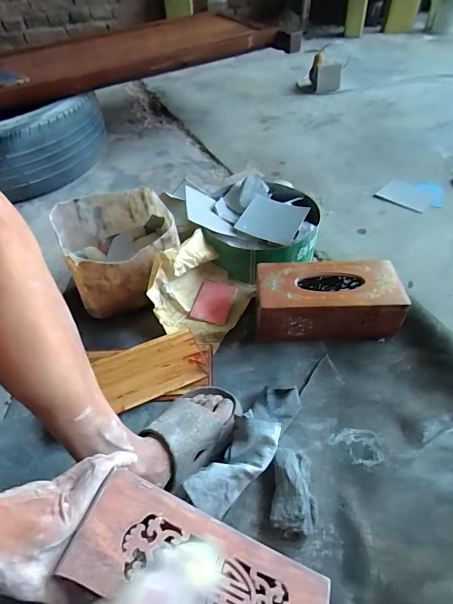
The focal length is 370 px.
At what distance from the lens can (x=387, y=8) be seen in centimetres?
191.5

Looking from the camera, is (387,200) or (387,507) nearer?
(387,507)

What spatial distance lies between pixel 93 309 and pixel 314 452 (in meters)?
0.477

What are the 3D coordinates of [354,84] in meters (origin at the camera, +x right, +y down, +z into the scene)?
(0.525, -0.892, 1.529)

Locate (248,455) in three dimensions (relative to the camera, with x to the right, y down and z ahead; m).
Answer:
(0.031, 0.224, 0.542)

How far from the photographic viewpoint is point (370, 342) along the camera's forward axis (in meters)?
0.705

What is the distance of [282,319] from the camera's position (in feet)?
2.194

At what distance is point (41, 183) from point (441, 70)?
1770 millimetres

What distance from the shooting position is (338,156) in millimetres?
1149

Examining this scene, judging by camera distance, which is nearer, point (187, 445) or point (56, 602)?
point (56, 602)

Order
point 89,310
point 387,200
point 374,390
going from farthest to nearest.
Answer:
point 387,200
point 89,310
point 374,390

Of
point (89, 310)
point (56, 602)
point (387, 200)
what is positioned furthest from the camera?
point (387, 200)

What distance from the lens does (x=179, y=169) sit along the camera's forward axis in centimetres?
115.7

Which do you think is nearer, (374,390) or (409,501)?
(409,501)

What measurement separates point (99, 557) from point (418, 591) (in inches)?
15.13

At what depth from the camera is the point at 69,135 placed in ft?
3.510

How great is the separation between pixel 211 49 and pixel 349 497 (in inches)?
50.11

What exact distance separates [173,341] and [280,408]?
236 millimetres

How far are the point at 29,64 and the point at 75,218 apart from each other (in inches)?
42.22

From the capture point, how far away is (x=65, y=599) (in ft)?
1.023

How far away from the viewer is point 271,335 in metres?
0.704

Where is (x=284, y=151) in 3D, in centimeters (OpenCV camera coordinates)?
(18.4, -47.9, 118.3)

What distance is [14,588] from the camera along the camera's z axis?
0.291 m
